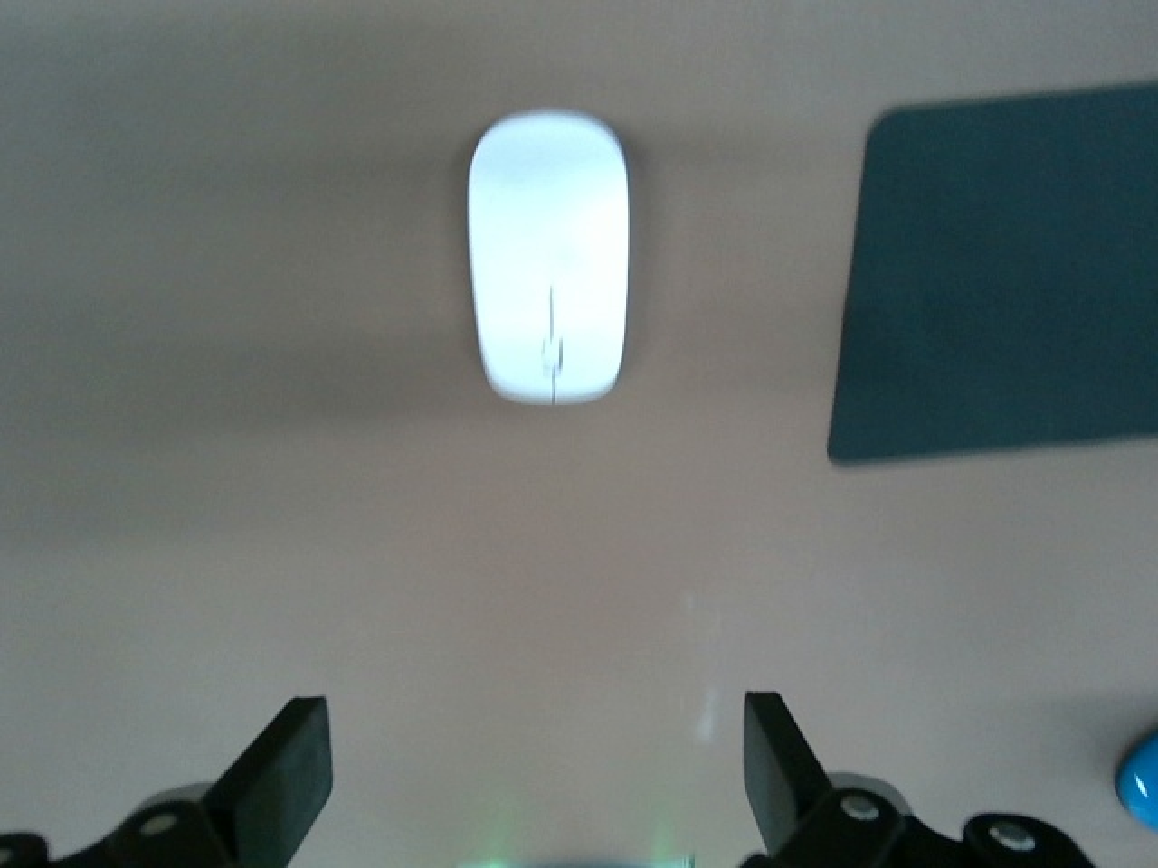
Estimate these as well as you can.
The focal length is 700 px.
**Question:** Tell me if the mouse at (549, 257) would slide into a 10 cm opening without touching the sides.
**Answer:** Yes.

**Question:** The length of the mouse at (549, 257) is what in centimetres? A rough figure will do. Number only.
**Answer:** 12

**Question:** How far back from the lens is the mouse at (549, 257) in centimetres? A rough figure will do. Number only.
**Answer:** 27

